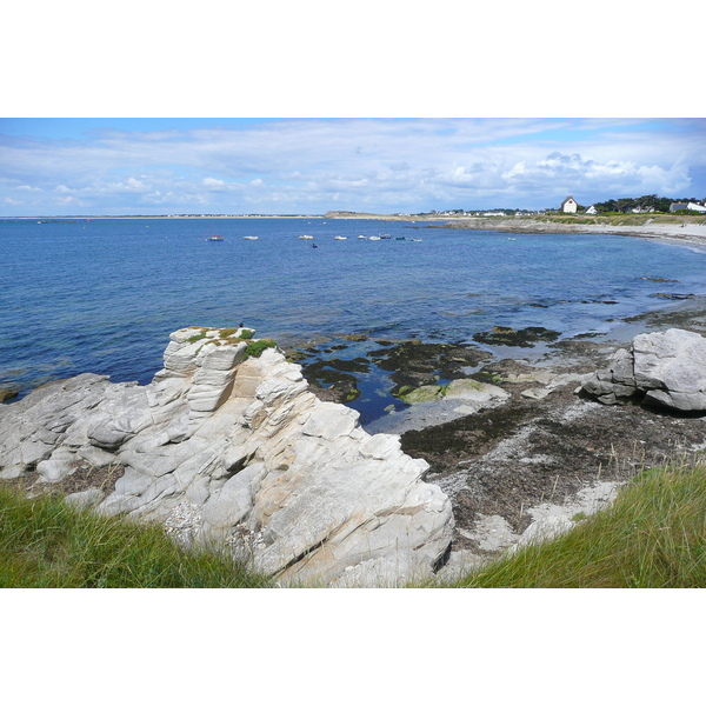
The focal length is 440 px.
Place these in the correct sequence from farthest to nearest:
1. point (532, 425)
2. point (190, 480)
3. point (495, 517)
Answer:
point (532, 425) → point (190, 480) → point (495, 517)

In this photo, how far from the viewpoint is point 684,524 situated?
4293 millimetres

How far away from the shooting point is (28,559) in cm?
399

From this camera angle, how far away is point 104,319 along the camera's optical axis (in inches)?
1342

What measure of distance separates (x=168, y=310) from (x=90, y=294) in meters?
11.4

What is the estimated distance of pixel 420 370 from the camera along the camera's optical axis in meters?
24.2

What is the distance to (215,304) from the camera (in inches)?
1591

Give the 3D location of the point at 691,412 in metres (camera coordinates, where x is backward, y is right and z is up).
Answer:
(-15.96, 12.26, -2.15)

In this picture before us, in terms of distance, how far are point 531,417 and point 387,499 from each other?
10.6 metres

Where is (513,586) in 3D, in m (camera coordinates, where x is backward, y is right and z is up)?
(-3.67, 1.34, -1.94)

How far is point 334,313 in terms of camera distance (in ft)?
122

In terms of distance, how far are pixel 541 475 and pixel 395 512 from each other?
6.13 m

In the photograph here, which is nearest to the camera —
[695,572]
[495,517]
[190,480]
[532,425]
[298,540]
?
[695,572]

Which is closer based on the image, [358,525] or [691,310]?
[358,525]

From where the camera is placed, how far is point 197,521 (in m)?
11.7

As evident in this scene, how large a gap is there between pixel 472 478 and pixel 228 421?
8176 millimetres

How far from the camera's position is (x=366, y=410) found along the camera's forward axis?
19.7 metres

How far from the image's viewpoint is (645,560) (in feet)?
12.2

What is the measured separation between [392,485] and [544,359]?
19114mm

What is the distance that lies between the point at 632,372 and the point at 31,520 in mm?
19754

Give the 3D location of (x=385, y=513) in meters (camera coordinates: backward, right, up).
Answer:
(-9.25, 0.68, -3.37)

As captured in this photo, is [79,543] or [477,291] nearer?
[79,543]
